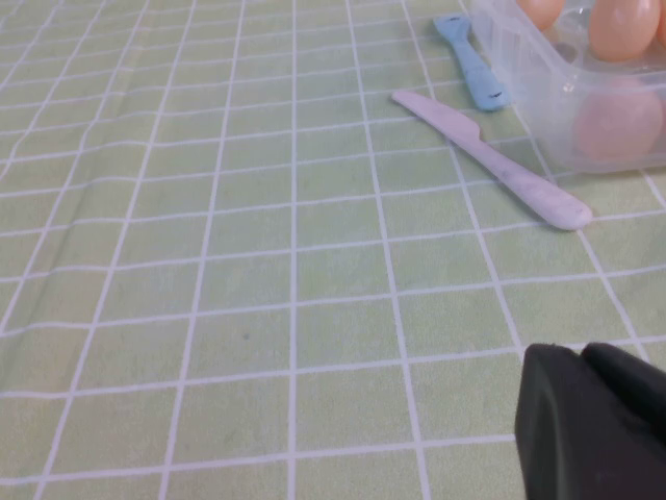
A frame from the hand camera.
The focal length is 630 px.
How far into the scene is the blue utensil at 467,63, counting from the camera? (in cm) Answer in a sentence.
It's about 45.2 cm away.
What depth does the camera see the egg at 622,26 at? (in cm) Tell me briefly.
Somewhere near 41.5 cm.
Find the depth of the spot at 292,453. (in cm) Tell me briefly.
Roughly 24.5 cm from the viewpoint.
Please estimate how far the spot at 544,314 lies from the egg at 622,26. (in cm) Tell me briefly.
23.8 cm
closer one? the spot at 544,314 / the spot at 300,211
Answer in a sentence.
The closer one is the spot at 544,314.
Give the 3D distance separating the blue utensil at 467,63 and the spot at 485,258. (in cm) Tell me briefly.
~19.8 cm
Roughly how far is the spot at 333,153 from the spot at 300,211 in the actual scene? (in cm) Tell me briefly.
Just about 5.9 cm.
